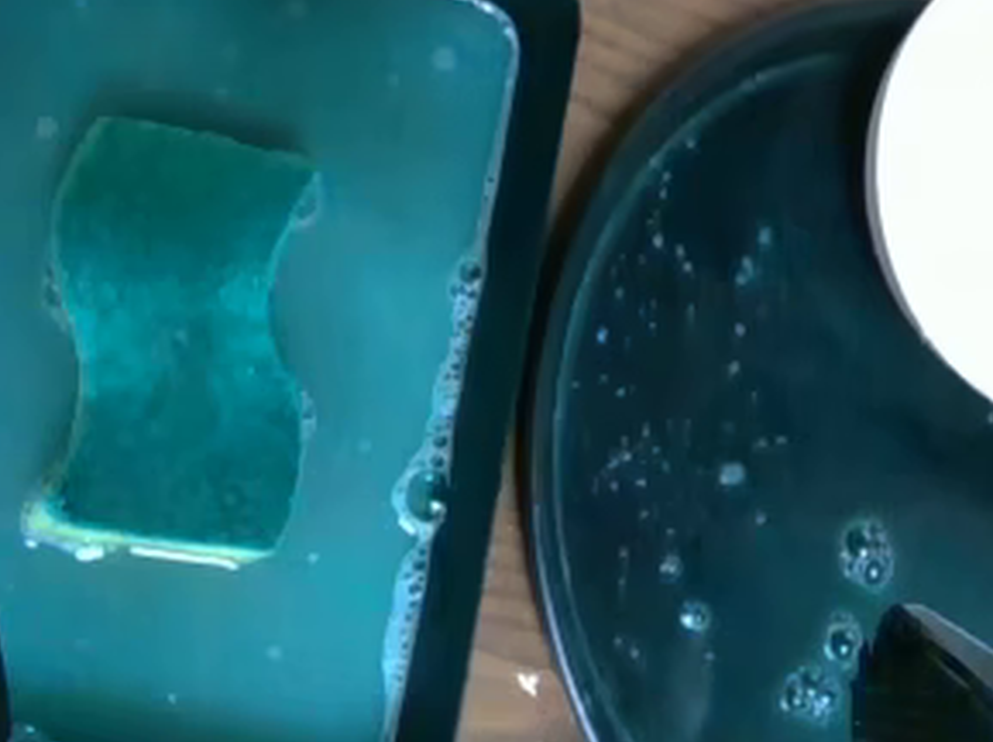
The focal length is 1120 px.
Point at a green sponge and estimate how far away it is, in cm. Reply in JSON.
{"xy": [170, 479], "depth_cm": 30.5}
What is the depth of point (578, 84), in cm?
39.8
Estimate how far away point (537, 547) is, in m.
0.354
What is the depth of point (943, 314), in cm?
41.2
